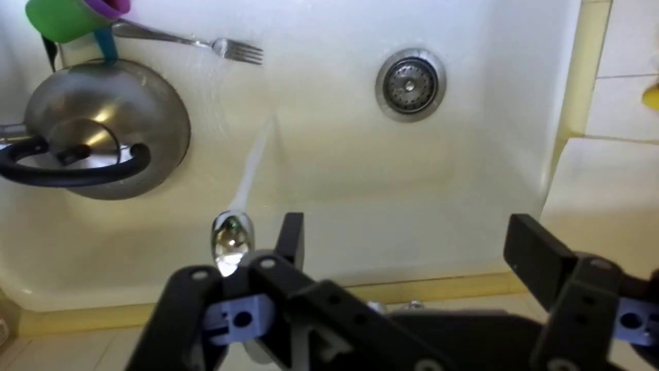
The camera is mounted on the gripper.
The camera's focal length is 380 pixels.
[request] Range to the green cup @ (x=59, y=20)? Report lengths in centimetres. A rough figure will do.
[reply] 47 cm
[request] How far off is the spot at (x=185, y=324) from whoever took this picture? Report lengths in centimetres. A rough figure will do.
[reply] 9 cm
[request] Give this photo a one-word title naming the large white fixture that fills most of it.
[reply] Sink
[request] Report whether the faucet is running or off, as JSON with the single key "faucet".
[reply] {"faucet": "running"}
[request] I'd like to know which is nearer the camera: the spot at (x=90, y=70) or the spot at (x=536, y=235).
[reply] the spot at (x=536, y=235)
[request] how far away is the spot at (x=451, y=280) from the camera in this shot
Report lengths in centimetres. A rough figure will do.
[reply] 54 cm
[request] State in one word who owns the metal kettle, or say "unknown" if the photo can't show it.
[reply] Unknown
